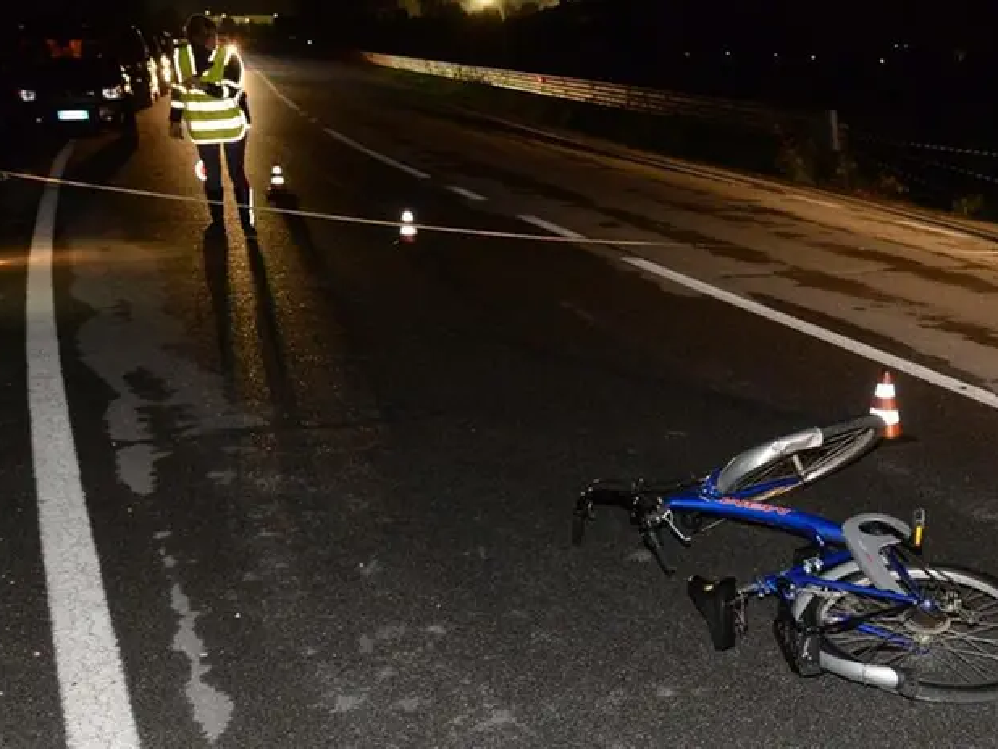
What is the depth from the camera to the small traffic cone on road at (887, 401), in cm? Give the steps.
Edge pixels: (883, 371), (894, 439)
Actual span across the line of sight ≈ 31.3 cm
Apparent span = √((894 − 883)² + (439 − 371)²) = 69 px
Focal length ≈ 1220 px
Depth = focal length × actual span ÷ apparent span = 1220 × 31.3 ÷ 69 = 553.4 cm
